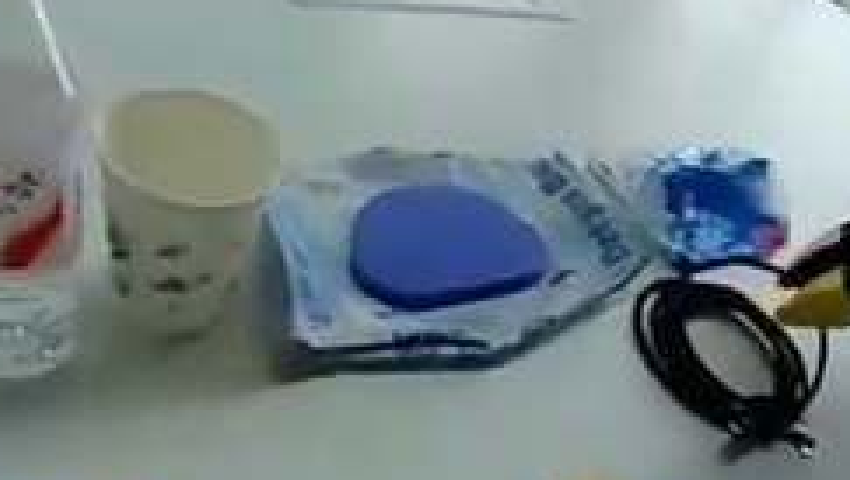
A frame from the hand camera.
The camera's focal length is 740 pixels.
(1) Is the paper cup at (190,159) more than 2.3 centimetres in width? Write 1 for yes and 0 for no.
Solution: 1
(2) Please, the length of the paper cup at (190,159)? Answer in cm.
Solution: That's around 9.5 centimetres.
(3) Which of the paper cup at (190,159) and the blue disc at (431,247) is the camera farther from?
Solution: It's the blue disc.
